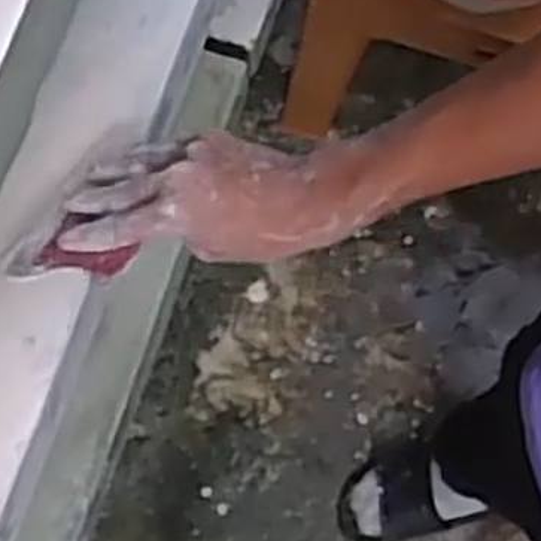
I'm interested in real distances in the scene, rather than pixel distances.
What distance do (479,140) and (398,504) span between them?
933 millimetres

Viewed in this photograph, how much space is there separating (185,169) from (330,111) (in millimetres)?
865

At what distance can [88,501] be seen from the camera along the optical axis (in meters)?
0.992

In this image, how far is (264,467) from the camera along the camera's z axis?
4.872 ft

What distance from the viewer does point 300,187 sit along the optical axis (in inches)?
24.96

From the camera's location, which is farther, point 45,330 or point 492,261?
point 492,261

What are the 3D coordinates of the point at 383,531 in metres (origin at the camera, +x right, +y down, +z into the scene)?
(0.146, 0.333, 1.436)

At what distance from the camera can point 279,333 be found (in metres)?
1.520

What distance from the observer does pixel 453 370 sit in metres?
1.496

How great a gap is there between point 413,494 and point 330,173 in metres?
0.889

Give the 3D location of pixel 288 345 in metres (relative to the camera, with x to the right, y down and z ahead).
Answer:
(0.025, 0.101, 1.518)

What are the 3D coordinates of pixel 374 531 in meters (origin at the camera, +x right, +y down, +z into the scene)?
(0.134, 0.332, 1.432)

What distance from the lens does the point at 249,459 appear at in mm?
1486

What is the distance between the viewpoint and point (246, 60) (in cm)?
109.3

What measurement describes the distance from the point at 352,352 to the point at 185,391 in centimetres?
23.1

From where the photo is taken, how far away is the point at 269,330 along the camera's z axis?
4.985 feet

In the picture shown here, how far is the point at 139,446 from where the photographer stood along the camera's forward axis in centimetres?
147.9

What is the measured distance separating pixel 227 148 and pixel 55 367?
0.654 ft

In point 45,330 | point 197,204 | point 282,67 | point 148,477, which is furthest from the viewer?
point 282,67

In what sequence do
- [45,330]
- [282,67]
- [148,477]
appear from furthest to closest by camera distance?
[282,67], [148,477], [45,330]

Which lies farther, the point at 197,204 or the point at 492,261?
the point at 492,261

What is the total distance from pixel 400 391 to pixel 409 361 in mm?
43
